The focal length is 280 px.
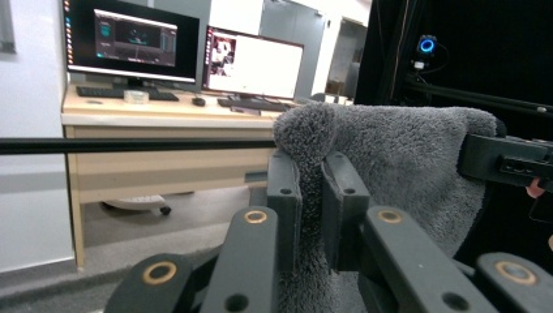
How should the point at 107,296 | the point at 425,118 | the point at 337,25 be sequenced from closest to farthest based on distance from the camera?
1. the point at 425,118
2. the point at 107,296
3. the point at 337,25

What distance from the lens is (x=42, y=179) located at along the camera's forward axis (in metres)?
1.064

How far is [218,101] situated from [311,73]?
401.2cm

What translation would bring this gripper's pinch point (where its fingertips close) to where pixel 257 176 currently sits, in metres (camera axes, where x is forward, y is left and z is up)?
(1.553, 0.123, -0.110)

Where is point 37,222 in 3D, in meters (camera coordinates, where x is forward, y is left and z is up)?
(1.103, 0.942, -0.258)

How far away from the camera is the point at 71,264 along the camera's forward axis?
122.6 cm

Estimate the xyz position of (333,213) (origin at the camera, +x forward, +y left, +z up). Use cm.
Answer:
(8.5, -1.7, -1.7)

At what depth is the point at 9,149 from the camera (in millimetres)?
743

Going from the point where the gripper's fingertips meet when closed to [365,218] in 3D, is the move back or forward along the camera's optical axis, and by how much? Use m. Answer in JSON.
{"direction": "back", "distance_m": 0.041}

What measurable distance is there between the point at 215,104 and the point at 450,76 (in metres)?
1.186

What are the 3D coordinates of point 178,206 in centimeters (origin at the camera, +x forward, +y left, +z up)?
(188.9, 66.1, -33.4)

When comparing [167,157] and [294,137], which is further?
[167,157]

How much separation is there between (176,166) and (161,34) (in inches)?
27.58

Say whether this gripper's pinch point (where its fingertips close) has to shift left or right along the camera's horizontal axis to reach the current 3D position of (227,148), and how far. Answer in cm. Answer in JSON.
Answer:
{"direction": "left", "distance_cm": 20.0}

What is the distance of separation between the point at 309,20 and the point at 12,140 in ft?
16.178

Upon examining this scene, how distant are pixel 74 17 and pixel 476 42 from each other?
1.789 m

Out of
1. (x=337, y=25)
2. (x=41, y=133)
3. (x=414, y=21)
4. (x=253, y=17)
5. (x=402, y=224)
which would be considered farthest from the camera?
(x=337, y=25)

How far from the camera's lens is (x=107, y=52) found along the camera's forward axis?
4.495 feet

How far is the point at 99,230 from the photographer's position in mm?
1532

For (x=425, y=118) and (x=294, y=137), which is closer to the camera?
(x=294, y=137)

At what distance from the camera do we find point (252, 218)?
7.2 centimetres

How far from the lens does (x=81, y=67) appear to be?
52.59 inches

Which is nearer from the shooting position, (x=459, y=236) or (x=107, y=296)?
(x=459, y=236)

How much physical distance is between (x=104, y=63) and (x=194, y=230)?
3.317ft

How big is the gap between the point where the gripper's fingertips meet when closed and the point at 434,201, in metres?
0.097

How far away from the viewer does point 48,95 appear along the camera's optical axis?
988 mm

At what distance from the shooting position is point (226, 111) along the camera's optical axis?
1.467 meters
